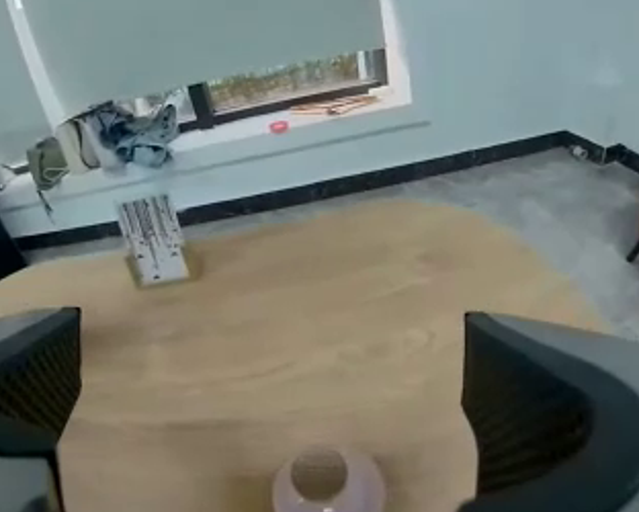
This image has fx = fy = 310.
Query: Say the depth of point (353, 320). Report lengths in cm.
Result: Approximately 36.5 cm.
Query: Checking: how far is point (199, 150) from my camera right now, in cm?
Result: The camera is 117.9 cm from point (199, 150).
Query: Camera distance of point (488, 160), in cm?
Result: Its depth is about 145.9 cm.
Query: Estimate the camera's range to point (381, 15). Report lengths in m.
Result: That's 1.069 m.
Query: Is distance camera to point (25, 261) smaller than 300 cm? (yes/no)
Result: yes
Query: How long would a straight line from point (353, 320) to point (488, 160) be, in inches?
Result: 57.6 in
